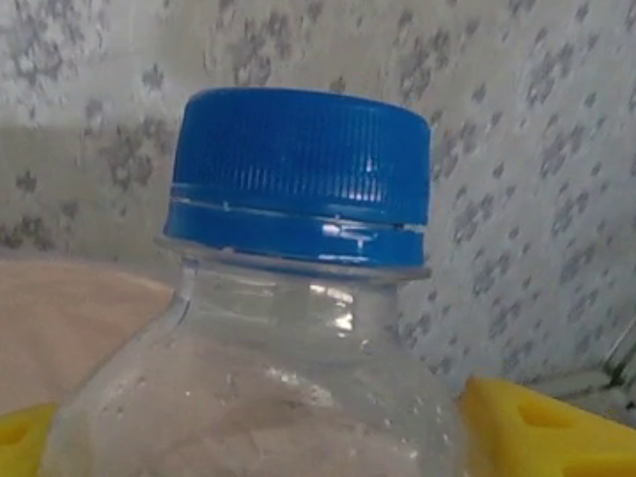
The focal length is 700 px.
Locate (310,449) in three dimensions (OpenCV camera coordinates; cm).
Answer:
(-0.1, 2.1, 7.1)

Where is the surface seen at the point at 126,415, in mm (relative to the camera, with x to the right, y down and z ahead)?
(-20, 18, 73)

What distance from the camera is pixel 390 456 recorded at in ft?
0.242

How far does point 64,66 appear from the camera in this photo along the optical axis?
32.1cm

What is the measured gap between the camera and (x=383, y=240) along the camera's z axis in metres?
0.078

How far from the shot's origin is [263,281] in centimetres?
7.8

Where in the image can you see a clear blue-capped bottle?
(271,350)

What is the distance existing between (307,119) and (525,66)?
442 mm

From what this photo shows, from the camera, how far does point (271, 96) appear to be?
0.075m

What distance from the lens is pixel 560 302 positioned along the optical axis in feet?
2.419

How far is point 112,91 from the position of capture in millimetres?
342

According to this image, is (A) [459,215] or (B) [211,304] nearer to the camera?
(B) [211,304]

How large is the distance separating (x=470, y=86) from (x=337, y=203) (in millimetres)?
416

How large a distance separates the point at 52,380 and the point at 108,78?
0.147 m

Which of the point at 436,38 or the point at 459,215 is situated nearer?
the point at 436,38

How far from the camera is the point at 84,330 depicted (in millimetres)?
299

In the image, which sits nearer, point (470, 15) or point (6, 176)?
point (6, 176)
